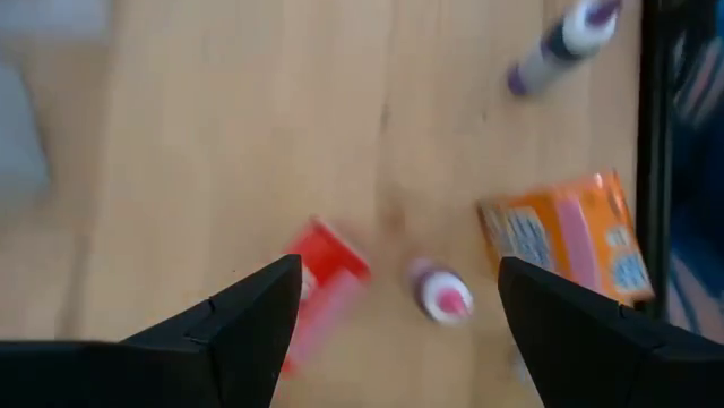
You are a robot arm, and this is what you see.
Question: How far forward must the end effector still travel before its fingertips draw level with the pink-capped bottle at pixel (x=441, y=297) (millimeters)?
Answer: roughly 89 millimeters

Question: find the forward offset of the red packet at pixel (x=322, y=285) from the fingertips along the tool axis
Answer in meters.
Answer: roughly 0.068 meters

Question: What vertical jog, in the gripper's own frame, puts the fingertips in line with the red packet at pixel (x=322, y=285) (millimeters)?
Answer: down: 47 millimeters

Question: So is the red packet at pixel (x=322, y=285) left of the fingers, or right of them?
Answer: left

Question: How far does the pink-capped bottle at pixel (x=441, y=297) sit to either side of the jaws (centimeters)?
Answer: right: 3.5 centimeters

